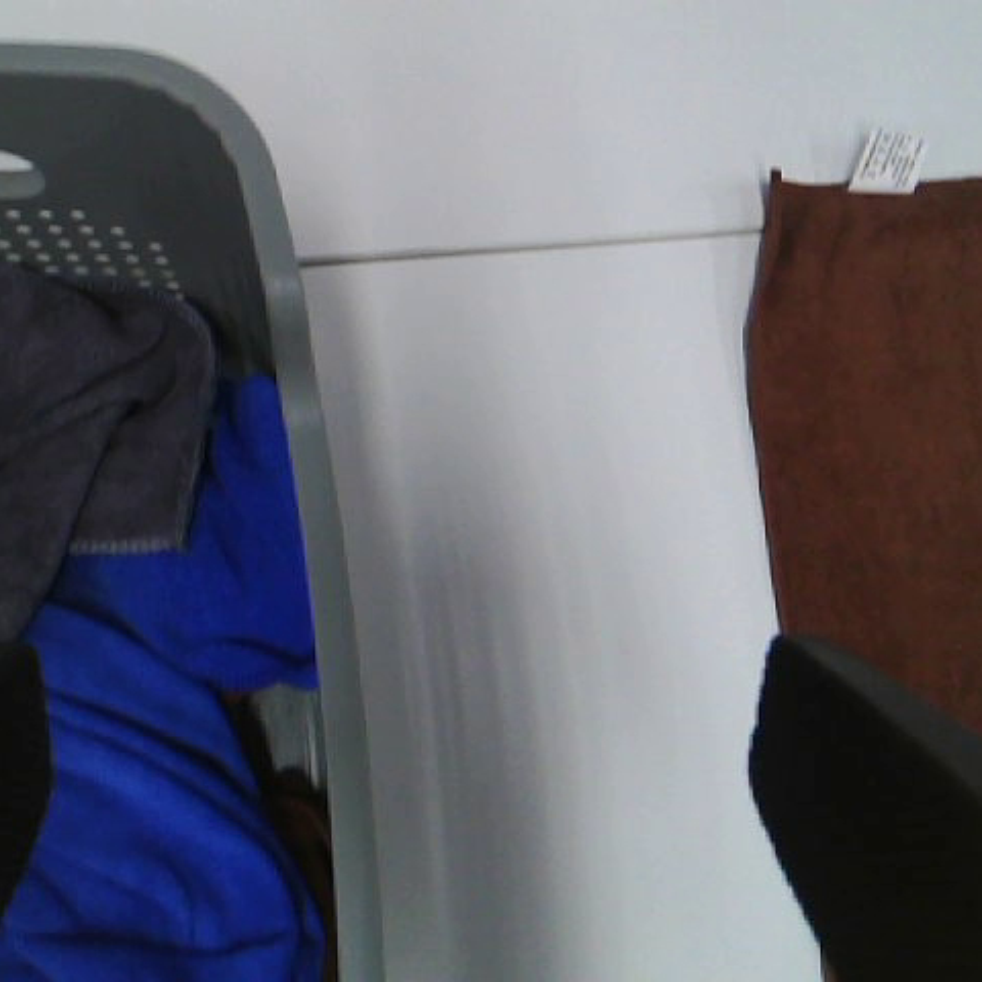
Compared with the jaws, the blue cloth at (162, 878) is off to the left.
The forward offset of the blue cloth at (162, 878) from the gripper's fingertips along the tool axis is 16.4 centimetres.
